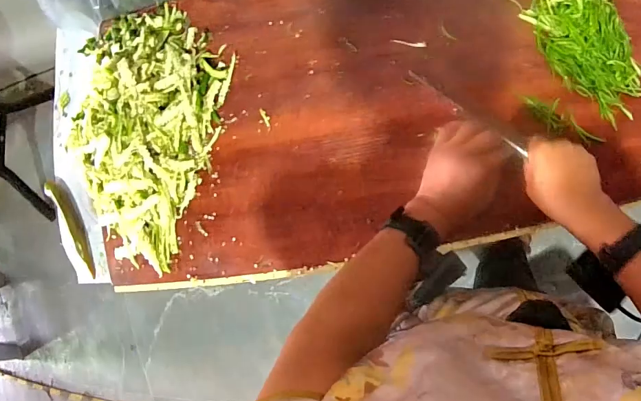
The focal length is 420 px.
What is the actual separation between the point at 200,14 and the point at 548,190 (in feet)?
1.654

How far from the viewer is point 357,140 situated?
502 millimetres

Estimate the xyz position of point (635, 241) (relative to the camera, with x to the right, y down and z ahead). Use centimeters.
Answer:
(27.8, 4.6, 30.4)

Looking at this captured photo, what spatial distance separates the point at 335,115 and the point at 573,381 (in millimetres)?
392

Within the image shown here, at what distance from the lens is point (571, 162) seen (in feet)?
1.129

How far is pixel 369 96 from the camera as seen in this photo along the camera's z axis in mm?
505

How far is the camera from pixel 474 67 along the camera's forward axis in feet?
1.576

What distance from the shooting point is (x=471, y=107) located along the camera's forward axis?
0.481 m

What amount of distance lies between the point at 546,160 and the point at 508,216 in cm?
12.4

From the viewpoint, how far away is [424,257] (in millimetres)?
425

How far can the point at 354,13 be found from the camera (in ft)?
1.676

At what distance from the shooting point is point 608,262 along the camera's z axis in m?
0.318

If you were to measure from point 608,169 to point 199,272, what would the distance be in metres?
0.550

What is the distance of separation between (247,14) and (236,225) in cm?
27.2

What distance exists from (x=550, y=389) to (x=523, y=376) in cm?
2.3

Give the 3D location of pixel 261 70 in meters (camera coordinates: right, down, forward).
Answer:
(-0.083, -0.160, 0.527)

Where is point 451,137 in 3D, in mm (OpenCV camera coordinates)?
(148, -72, 459)

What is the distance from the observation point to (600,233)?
324mm
